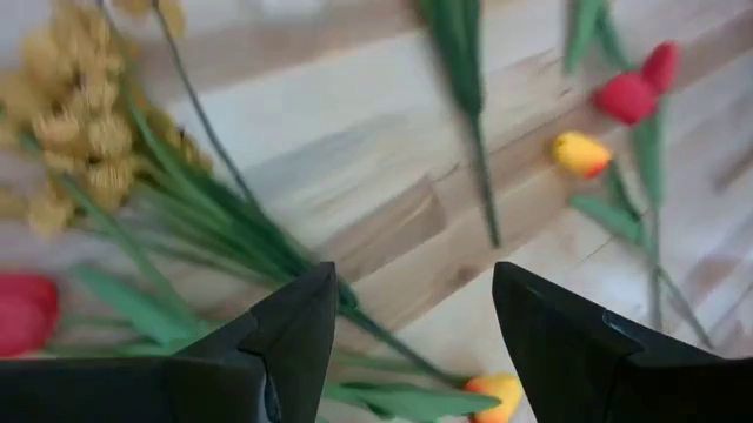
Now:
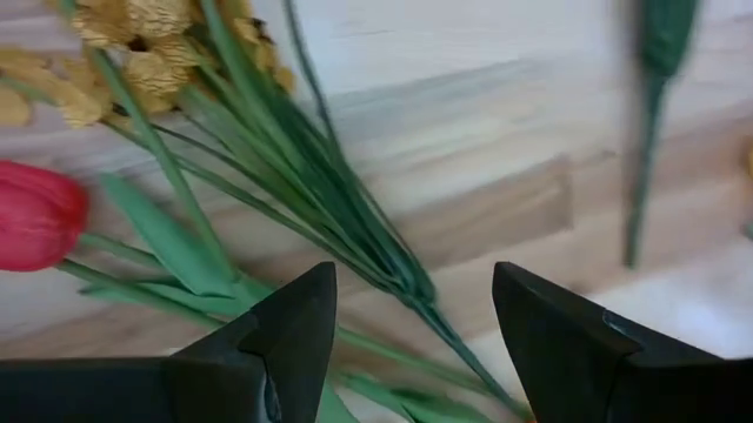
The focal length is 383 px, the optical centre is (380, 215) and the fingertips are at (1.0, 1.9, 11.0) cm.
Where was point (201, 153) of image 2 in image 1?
[151, 232]
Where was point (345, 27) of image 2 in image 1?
[243, 118]
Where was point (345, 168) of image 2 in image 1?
[267, 221]
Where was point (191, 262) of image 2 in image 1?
[158, 321]
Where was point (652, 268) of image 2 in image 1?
[514, 245]
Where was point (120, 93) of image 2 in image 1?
[82, 200]
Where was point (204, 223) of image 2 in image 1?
[166, 286]
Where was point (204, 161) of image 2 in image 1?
[155, 238]
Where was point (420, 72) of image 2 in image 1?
[305, 139]
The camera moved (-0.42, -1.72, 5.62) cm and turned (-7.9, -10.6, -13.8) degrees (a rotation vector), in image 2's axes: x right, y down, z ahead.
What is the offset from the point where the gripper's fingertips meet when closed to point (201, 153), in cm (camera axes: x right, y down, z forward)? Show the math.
Same point in image 1: (151, 232)
Lens distortion: small
Without the rotation = (151, 232) rotated by (7.9, 10.6, 13.8) degrees = (244, 137)
Shift in x = 244 − 201 = 43 px
Pixels from centre = 244 − 380 = -136 px
Depth = (focal length × move right − pixels from centre × move ahead) / shift = (383 × (-0.42) − (-136) × 5.62) / 43 = (-160.86 − (-764.32)) / 43 = 603.46 / 43 = 14.0 cm
Right of the camera = (x − centre x) × depth / focal length = (201 − 380) × 14.0 / 383 = -6.5 cm
Down from the camera = (y − centre y) × depth / focal length = (153 − 215) × 14.0 / 383 = -2.3 cm
From the fingertips = (right, down, depth) − fingertips = (-6.5, -2.3, 14.0) − (1.0, 1.9, 11.0) = (-7.5, -4.2, 3.0) cm
Between the fingers? no
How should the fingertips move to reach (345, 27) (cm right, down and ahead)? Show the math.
Same point in image 1: (243, 118)
Lens distortion: small, but the point shifts too little to triangulate reliably
Estimated depth ≈ 15.1 cm
Right of the camera = (x − centre x) × depth / focal length = (345 − 380) × 15.1 / 383 = -1.4 cm
Down from the camera = (y − centre y) × depth / focal length = (27 − 215) × 15.1 / 383 = -7.4 cm
From the fingertips = (right, down, depth) − fingertips = (-1.4, -7.4, 15.1) − (1.0, 1.9, 11.0) = (-2.4, -9.3, 4.1) cm
Between the fingers? no
